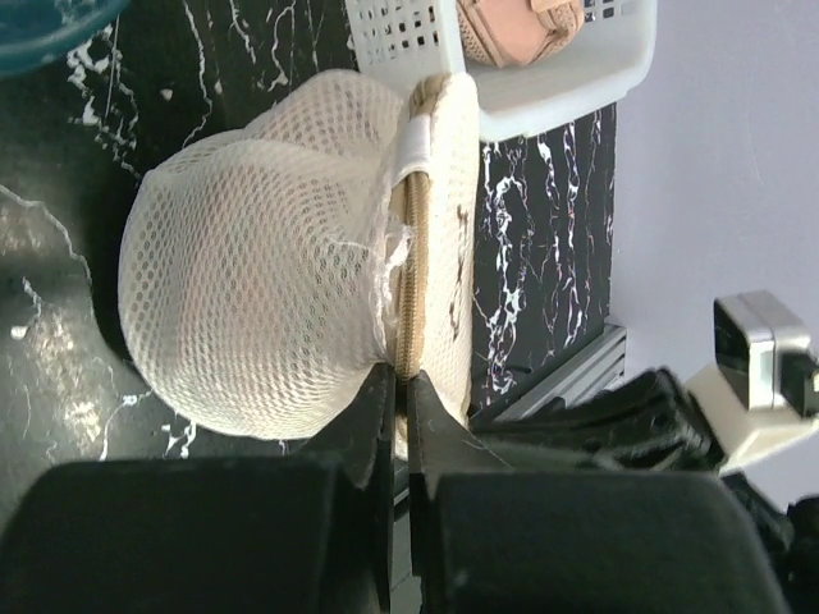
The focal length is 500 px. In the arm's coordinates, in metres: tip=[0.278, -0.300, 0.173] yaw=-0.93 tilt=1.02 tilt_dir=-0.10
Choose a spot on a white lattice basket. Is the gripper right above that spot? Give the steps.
White lattice basket: pixel (405, 39)
Where the gripper would land: (174, 306)
Gap right in the image ≈ 0.099 m
Gap up in the image ≈ 0.138 m
Image right, in the arm's axes = (cos(yaw), sin(yaw)) = (cos(-0.93), sin(-0.93)) = (0.598, -0.802)
Image up, in the arm's axes = (-sin(yaw), cos(yaw)) = (0.802, 0.598)
Move = gap right × image right + gap up × image up = 0.099 × (0.598, -0.802) + 0.138 × (0.802, 0.598) = (0.170, 0.003) m
New position = tip + move = (0.278, -0.300) + (0.170, 0.003) = (0.448, -0.297) m
Length of the move = √(0.170² + 0.003²) = 0.170 m
Lined up (within 0.02 m)? 0.170 ≥ 0.02, so no
